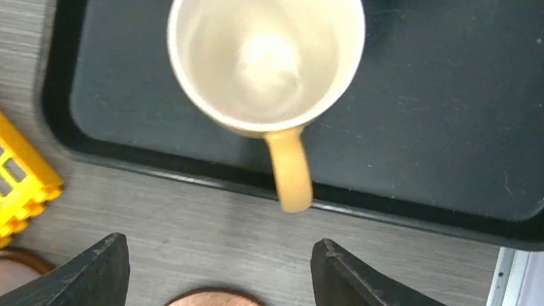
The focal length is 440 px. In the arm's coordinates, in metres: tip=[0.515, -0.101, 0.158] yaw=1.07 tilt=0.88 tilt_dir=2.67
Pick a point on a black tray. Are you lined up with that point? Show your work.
Black tray: at (463, 143)
Spot straight below the gripper: (229, 221)
Error right in the image ≈ 0.147 m
Error up in the image ≈ 0.050 m
Image right, in the arm's axes = (cos(yaw), sin(yaw)) = (cos(1.07), sin(1.07)) = (0.480, 0.877)
Image up, in the arm's axes = (-sin(yaw), cos(yaw)) = (-0.877, 0.480)
Move = error right · image right + error up · image up = 0.147 · (0.480, 0.877) + 0.050 · (-0.877, 0.480) = (0.027, 0.153) m
New position = tip + move = (0.515, -0.101) + (0.027, 0.153) = (0.542, 0.052) m
Length of the move = √(0.027² + 0.153²) = 0.155 m
Lined up (within 0.02 m)? 0.155 ≥ 0.02, so no
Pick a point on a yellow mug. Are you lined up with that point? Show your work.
Yellow mug: at (267, 18)
Spot straight below the gripper: (229, 221)
Error right in the image ≈ 0.020 m
Error up in the image ≈ 0.105 m
Image right, in the arm's axes = (cos(yaw), sin(yaw)) = (cos(1.07), sin(1.07)) = (0.480, 0.877)
Image up, in the arm's axes = (-sin(yaw), cos(yaw)) = (-0.877, 0.480)
Move = error right · image right + error up · image up = 0.020 · (0.480, 0.877) + 0.105 · (-0.877, 0.480) = (-0.082, 0.068) m
New position = tip + move = (0.515, -0.101) + (-0.082, 0.068) = (0.433, -0.033) m
Length of the move = √((-0.082)² + 0.068²) = 0.107 m
Lined up (within 0.02 m)? 0.107 ≥ 0.02, so no
